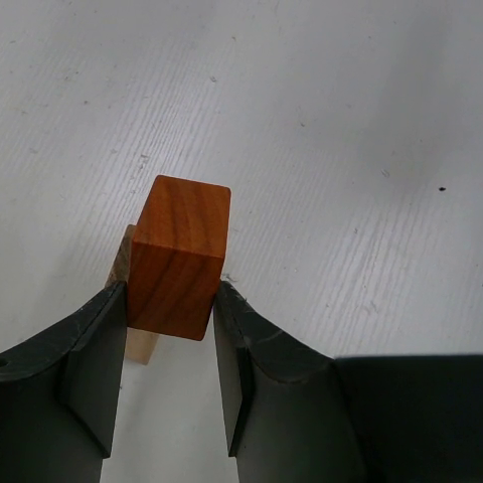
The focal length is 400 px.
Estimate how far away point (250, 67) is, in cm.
25.3
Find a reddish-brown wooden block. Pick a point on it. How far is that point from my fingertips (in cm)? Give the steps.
Where the fingertips would meet: pixel (168, 290), depth ≈ 14.9 cm
Reddish-brown wooden block: pixel (179, 238), depth ≈ 12.4 cm
Ahead = object depth - fingertip depth = 12.4 - 14.9 = -2.5 cm
Right of the fingertips ≈ 0.4 cm
Down from the fingertips ≈ -1.9 cm
Total distance = √(ahead² + right² + down²) = √((-2.5)² + 0.4² + (-1.9)²) = 3.2 cm
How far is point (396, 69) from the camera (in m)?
0.256
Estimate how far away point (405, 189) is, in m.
0.244
